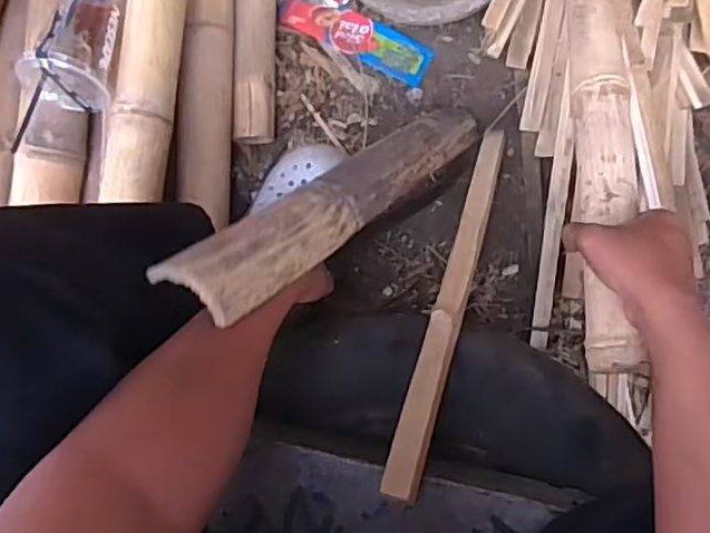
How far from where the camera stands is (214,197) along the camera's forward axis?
0.81 metres

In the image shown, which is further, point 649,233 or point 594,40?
point 594,40

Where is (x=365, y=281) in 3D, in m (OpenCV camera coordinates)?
(0.013, 0.019, 0.840)

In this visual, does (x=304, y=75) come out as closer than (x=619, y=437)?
No

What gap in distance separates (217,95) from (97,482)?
582 mm

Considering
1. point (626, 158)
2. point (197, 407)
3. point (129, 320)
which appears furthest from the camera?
point (626, 158)

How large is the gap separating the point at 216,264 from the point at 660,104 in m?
0.56

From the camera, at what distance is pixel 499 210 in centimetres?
84.0

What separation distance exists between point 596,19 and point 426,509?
45.3cm

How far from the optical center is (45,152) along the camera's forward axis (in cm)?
74.0

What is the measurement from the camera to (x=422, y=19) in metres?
0.80

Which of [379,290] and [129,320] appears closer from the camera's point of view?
[129,320]

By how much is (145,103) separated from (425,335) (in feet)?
1.25

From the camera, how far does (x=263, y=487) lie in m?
0.55

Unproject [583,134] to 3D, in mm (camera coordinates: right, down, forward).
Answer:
(199, -115, 582)

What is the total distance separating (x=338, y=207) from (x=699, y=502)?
33.9 centimetres

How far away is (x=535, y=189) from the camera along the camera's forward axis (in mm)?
824

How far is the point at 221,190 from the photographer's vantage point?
0.82 meters

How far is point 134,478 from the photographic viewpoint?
332 millimetres

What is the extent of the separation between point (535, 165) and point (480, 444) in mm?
367

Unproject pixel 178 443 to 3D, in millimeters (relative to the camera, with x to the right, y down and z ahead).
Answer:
(-93, 93, 357)

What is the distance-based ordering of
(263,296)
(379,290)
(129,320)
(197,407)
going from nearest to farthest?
(197,407)
(129,320)
(263,296)
(379,290)

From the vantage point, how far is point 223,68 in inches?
32.23
